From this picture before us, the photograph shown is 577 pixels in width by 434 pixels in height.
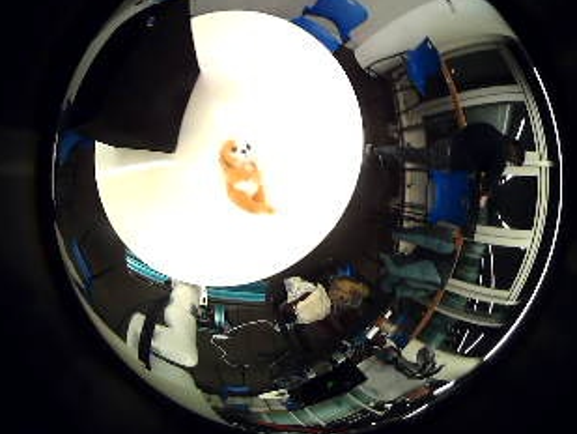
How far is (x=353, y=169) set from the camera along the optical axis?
0.483 metres

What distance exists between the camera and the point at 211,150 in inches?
12.98

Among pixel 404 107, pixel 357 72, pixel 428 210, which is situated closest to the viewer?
pixel 428 210

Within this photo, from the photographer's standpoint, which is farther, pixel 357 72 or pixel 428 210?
pixel 357 72

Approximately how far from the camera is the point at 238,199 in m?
0.315

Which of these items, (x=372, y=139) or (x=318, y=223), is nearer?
(x=318, y=223)

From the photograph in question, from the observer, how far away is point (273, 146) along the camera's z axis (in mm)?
378

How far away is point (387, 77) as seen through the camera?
4.016 ft

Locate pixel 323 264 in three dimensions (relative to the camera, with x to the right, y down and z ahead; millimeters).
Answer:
(370, 527, 1488)

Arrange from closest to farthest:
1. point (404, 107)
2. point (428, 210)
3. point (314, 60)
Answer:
1. point (314, 60)
2. point (428, 210)
3. point (404, 107)

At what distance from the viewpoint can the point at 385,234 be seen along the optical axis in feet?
5.985

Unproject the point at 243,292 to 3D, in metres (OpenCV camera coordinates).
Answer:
(-0.181, 0.310, 0.537)

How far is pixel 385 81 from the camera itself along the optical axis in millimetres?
1245

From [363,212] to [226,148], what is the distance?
5.365ft

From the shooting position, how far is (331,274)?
132.5 cm

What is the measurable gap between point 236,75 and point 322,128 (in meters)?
0.344

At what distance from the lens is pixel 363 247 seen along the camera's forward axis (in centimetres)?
168.0

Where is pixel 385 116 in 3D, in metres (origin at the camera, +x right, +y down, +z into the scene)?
(1.433, -1.399, 1.381)

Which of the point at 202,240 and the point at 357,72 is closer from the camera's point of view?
the point at 202,240

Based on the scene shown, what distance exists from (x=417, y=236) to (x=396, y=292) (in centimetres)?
56.8

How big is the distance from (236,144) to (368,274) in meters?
2.313

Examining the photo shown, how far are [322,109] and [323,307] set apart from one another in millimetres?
1515

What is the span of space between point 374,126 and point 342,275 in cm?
180.7
